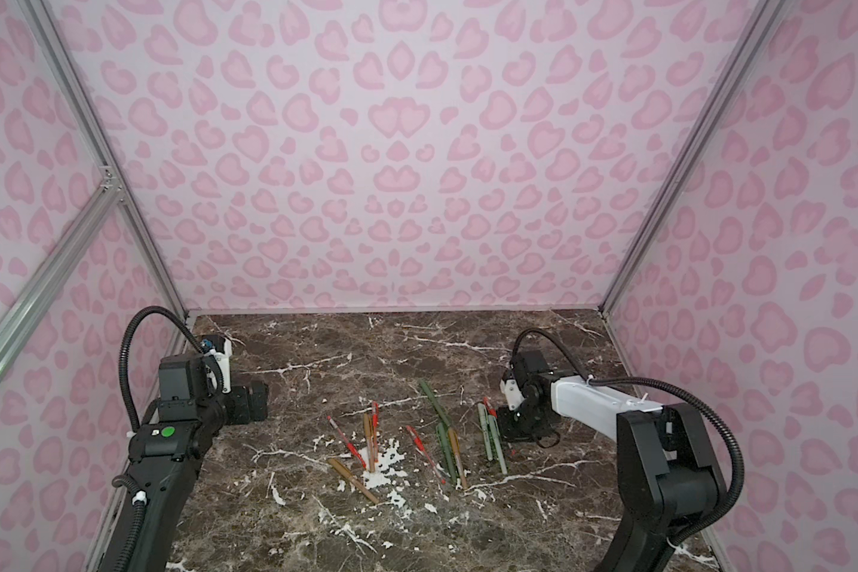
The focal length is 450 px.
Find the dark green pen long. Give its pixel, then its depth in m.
(422, 381), 1.070 m
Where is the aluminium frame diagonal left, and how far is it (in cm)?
(64, 250), 78.7 cm
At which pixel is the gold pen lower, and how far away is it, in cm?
(342, 470), 93.2 cm
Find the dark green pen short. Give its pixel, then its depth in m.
(443, 436), 0.974 m
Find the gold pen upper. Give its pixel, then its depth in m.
(368, 421), 1.004 m
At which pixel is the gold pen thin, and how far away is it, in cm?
(453, 433), 98.6 cm
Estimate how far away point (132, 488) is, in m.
0.491
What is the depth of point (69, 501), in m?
0.835
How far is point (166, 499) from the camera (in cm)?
48.8
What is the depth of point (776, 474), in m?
0.770
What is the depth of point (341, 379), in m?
1.088
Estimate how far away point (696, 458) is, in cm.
51.1
